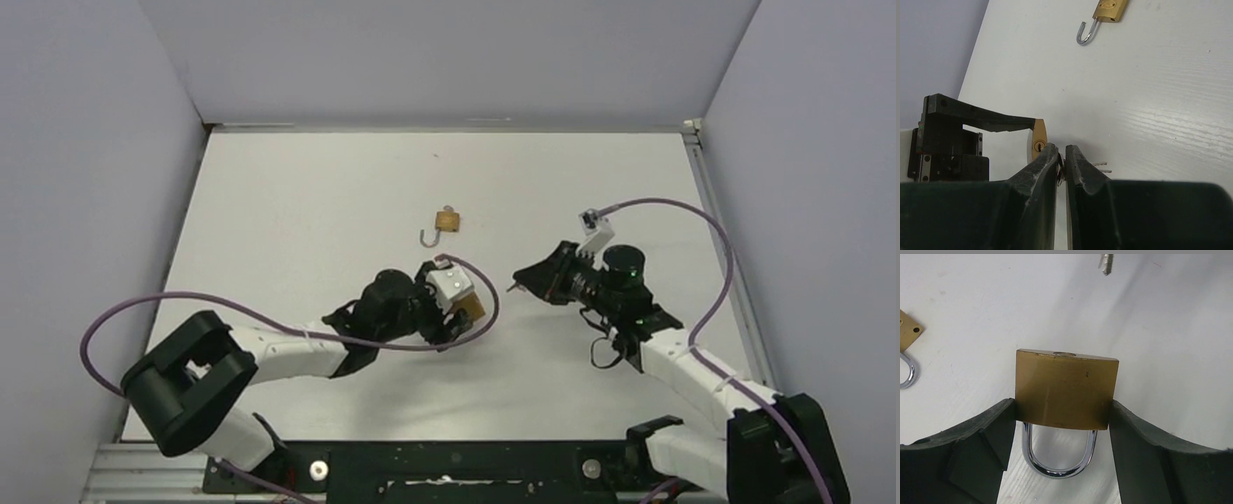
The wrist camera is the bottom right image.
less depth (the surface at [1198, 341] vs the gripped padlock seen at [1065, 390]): gripped padlock seen at [1065, 390]
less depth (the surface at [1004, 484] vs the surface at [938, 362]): surface at [1004, 484]
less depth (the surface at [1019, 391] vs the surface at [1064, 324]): surface at [1019, 391]
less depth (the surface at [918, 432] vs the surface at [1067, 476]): surface at [1067, 476]
